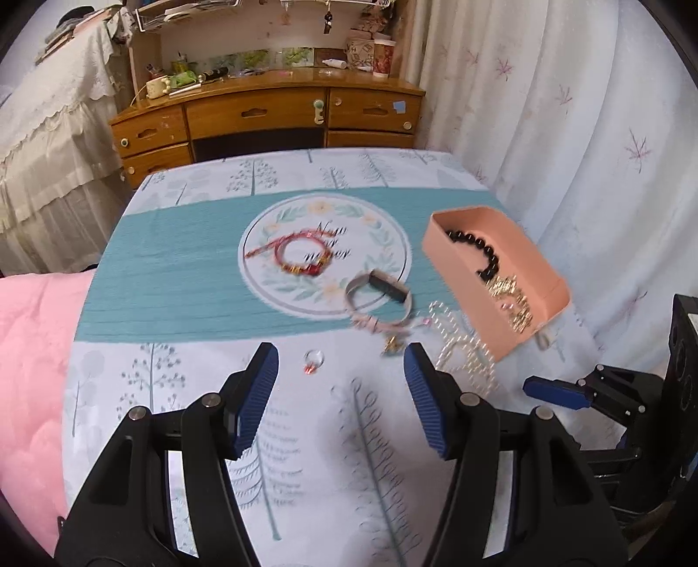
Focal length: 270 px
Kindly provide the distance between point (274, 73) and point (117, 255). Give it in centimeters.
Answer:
approx. 96 centimetres
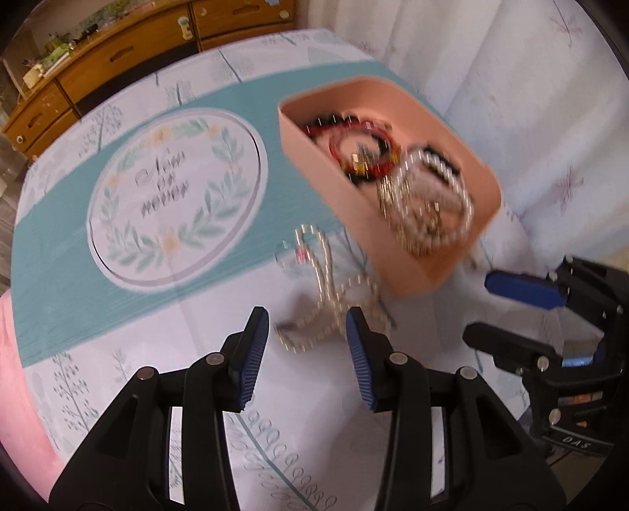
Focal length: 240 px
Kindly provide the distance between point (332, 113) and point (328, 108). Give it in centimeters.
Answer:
approx. 1 centimetre
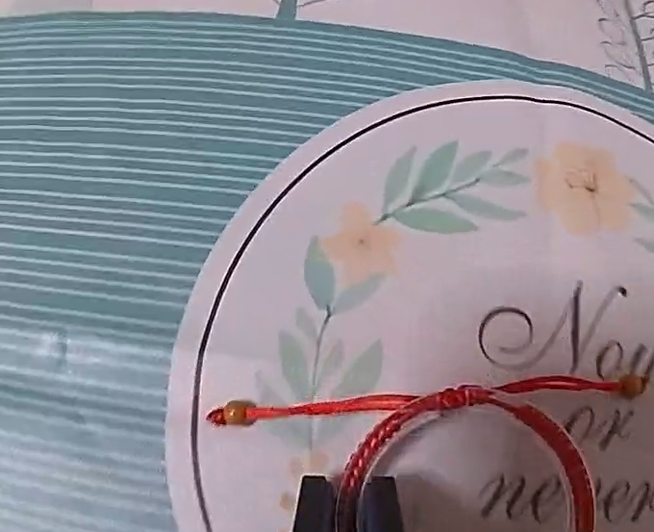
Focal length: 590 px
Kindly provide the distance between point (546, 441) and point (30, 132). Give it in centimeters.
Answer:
approx. 17 centimetres
